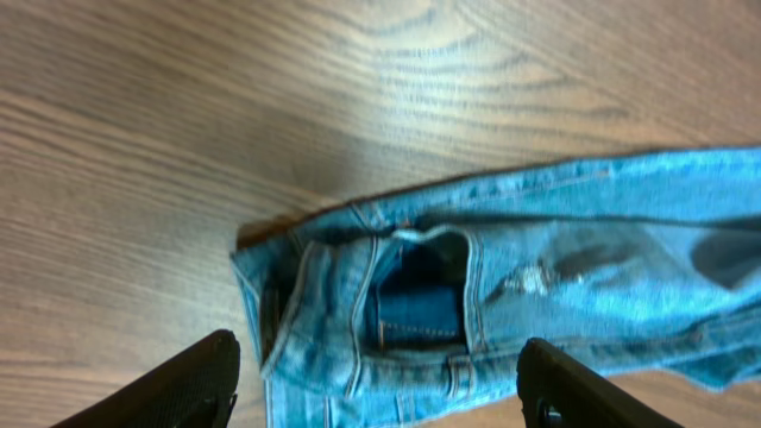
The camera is 9.1 in above the tabletop.
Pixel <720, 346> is 0.9 in above the tabletop.
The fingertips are 6.2 in off the tabletop.
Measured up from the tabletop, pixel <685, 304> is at 0.7 in.
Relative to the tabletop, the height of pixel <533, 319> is 0.9 in.
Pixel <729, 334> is 0.7 in above the tabletop.
